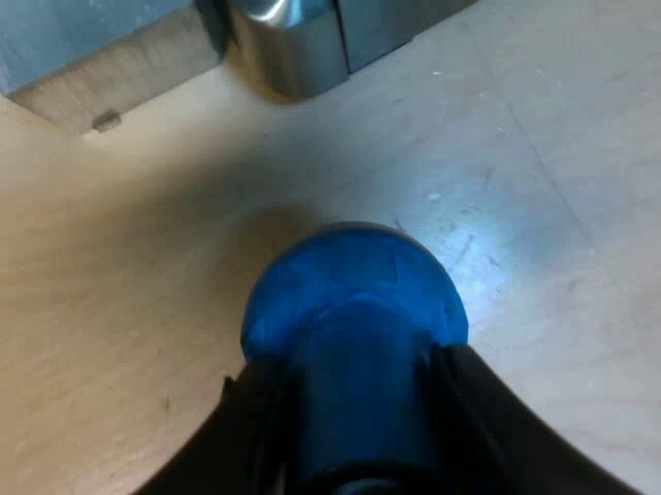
Input: does the blue tamper at (356, 294) sit closer to the lens than the wooden table at (537, 186) does
(Y/N)
Output: Y
Input: I'd like the distance from the camera to the machine at (294, 46).
Output: 6.5 in
Input: For this image, is the point at (8, 340) less than 4.5 in away from the camera? (Y/N)
Output: N
Input: Determine the distance from the wooden table at (537, 186) to the blue tamper at (356, 294).
Output: 4.3 in
Input: At what distance from the camera does the point at (583, 42) appear?
Output: 8.3 in
